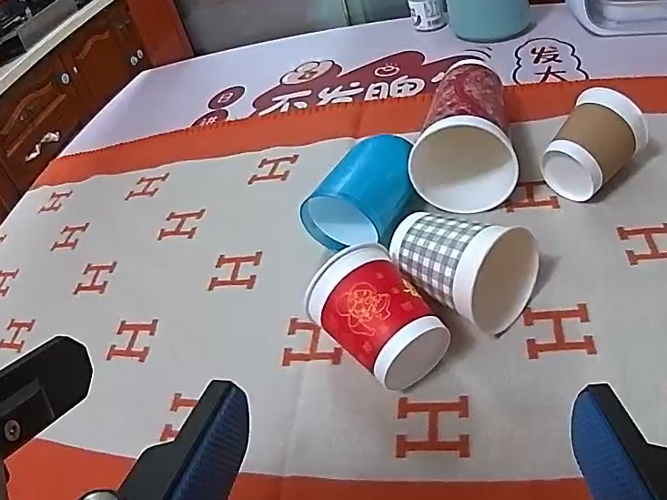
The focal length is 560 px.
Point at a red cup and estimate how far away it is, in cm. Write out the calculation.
Position in the image: (377, 314)
Endpoints: (326, 263), (432, 369)
Size in pixels = sqrt((432 - 326)^2 + (369 - 263)^2) = 150 px
Real size: about 9.9 cm
Distance from the camera = focal length * real size / size in pixels = 560 * 9.9 / 150 = 37.0 cm
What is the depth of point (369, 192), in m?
0.46
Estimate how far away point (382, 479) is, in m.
0.33
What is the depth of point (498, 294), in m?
0.38
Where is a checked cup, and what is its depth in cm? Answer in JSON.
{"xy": [463, 267], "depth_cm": 35.9}
